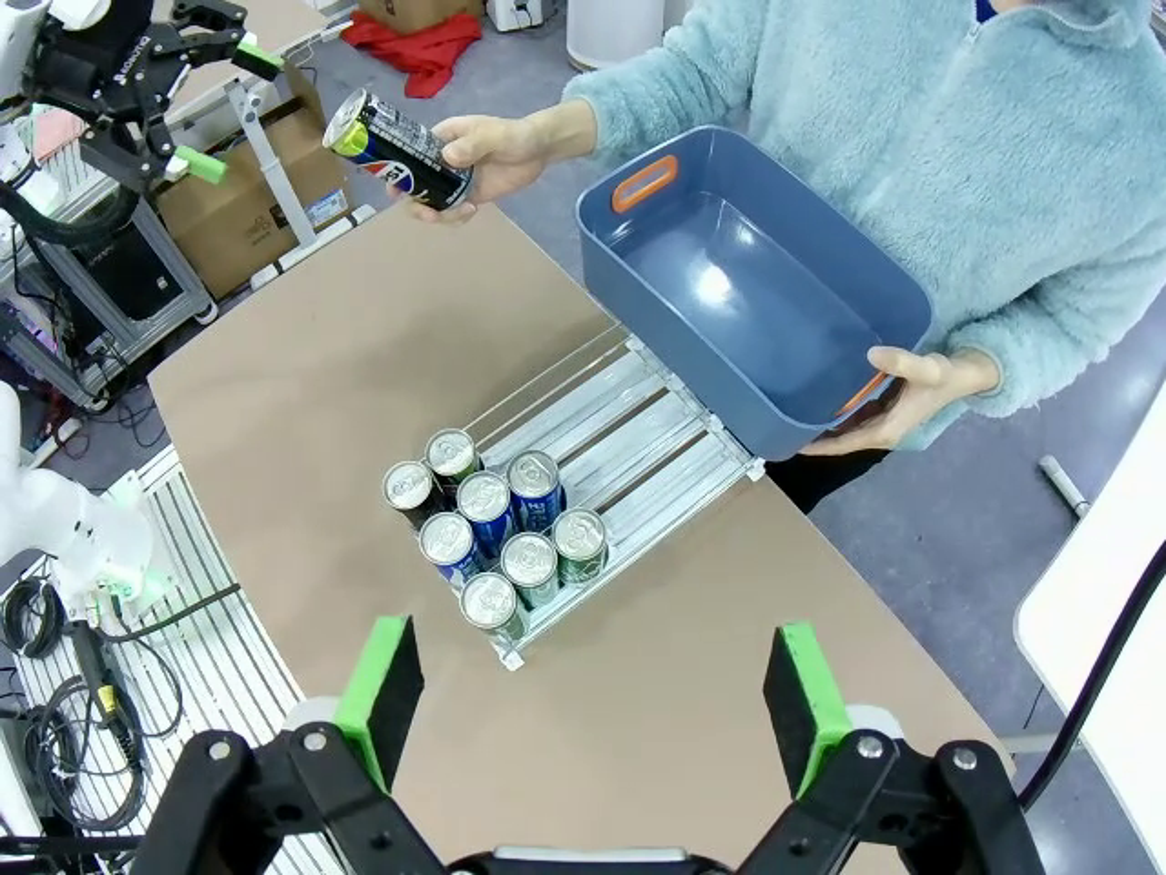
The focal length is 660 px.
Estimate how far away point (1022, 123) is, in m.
0.382
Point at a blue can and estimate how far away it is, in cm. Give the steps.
Location: (483, 493)
Edges: (471, 523), (511, 501)
Span in the image = sqrt((511 - 471)^2 + (523 - 501)^2) = 46 px
True span: about 4.3 cm
Distance from the camera = focal length * true span / span in the image = 660 * 4.3 / 46 = 61.7 cm
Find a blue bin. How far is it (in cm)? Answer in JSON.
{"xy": [735, 272], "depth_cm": 61.5}
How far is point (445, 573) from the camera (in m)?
0.630
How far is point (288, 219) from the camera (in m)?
1.841
